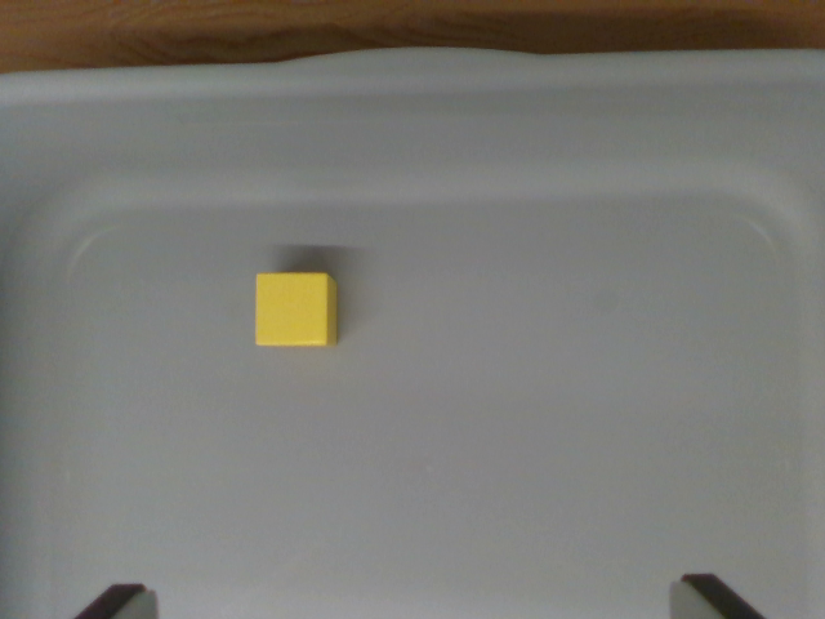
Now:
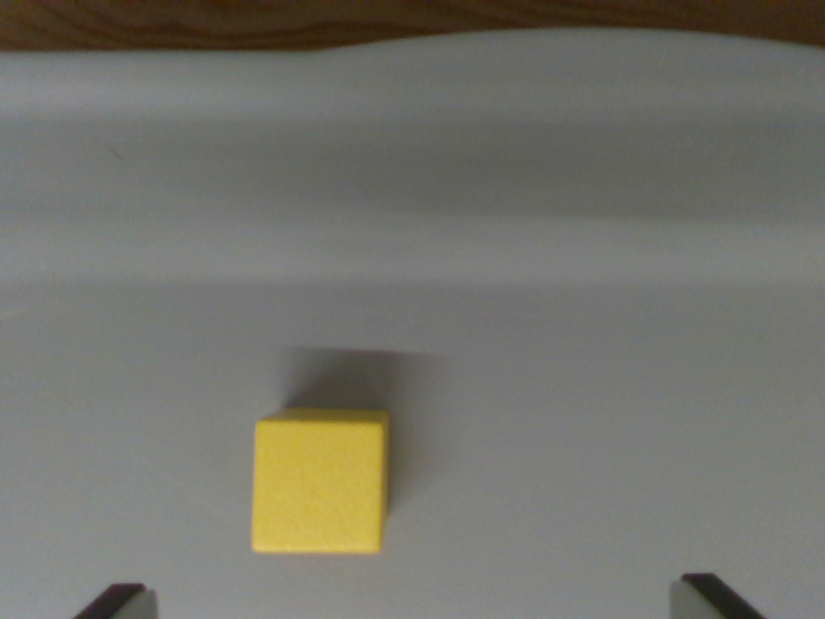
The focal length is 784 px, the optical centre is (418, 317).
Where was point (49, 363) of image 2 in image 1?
[135, 257]
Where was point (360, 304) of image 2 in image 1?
[319, 218]
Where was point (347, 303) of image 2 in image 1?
[312, 218]
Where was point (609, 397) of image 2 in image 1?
[470, 270]
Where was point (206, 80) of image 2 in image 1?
[226, 78]
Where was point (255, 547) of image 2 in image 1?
[257, 342]
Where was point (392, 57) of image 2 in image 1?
[316, 64]
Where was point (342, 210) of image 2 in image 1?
[307, 162]
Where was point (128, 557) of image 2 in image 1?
[184, 371]
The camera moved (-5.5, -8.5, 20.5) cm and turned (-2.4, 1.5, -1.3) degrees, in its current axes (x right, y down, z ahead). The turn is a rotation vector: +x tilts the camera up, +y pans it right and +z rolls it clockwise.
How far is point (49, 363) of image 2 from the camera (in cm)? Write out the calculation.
In image 1: (135, 257)
Lens distortion: small
With the camera's turn undone = (135, 257) rotated by (2.4, -1.5, 1.3) degrees = (112, 216)
Shift in y = 216 - 363 = -147 px
Pixels from centre = 216 - 317 = -101 px
Depth = (focal length * move down - pixels from centre * move ahead) / shift = (784 * (-8.5) - (-101) * 20.5) / (-147) = (-6664 - (-2070.5)) / (-147) = -4593.5 / (-147) = 31.2 cm
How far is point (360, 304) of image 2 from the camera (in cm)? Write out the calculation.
In image 1: (319, 218)
Lens distortion: small
With the camera's turn undone = (319, 218) rotated by (2.4, -1.5, 1.3) degrees = (300, 182)
Shift in y = 182 - 304 = -122 px
Pixels from centre = 182 - 317 = -135 px
Depth = (focal length * move down - pixels from centre * move ahead) / shift = (784 * (-8.5) - (-135) * 20.5) / (-122) = (-6664 - (-2767.5)) / (-122) = -3896.5 / (-122) = 31.9 cm
